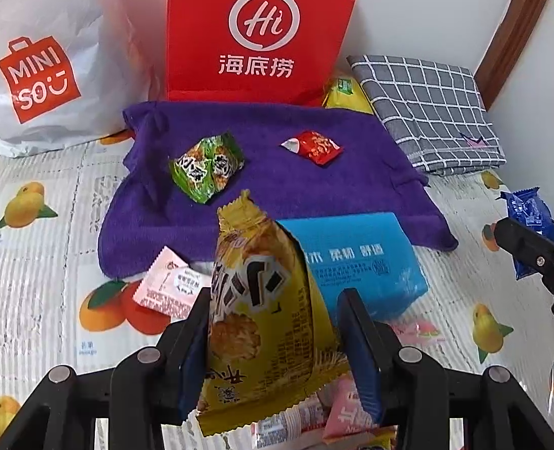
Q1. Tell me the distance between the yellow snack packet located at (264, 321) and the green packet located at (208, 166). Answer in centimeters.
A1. 24.6 cm

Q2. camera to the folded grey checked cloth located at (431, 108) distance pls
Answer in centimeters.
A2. 49.5 cm

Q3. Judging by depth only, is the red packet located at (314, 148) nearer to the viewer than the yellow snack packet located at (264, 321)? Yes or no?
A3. no

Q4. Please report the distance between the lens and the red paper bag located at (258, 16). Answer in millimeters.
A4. 303 mm

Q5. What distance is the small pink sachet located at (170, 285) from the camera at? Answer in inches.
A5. 9.6 in

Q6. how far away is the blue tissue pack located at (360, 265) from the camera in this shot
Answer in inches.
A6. 9.5 in

